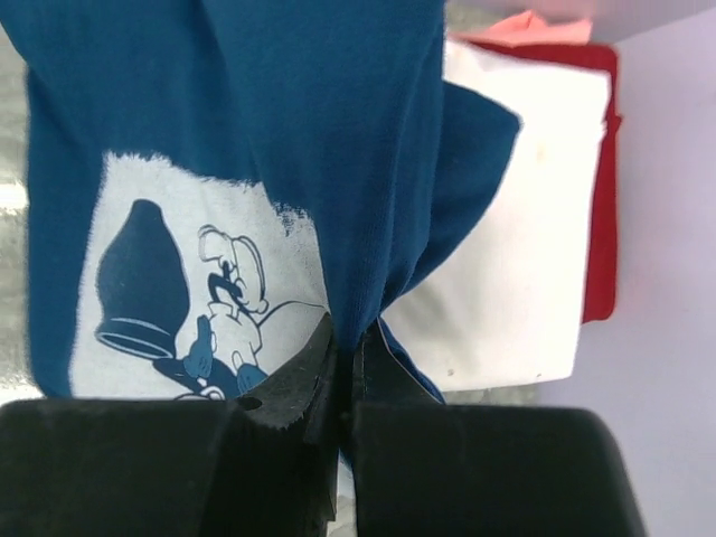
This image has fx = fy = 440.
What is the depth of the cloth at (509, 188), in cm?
29.9
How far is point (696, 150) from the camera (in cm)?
33.4
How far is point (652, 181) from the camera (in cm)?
36.5
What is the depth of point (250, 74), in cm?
13.5
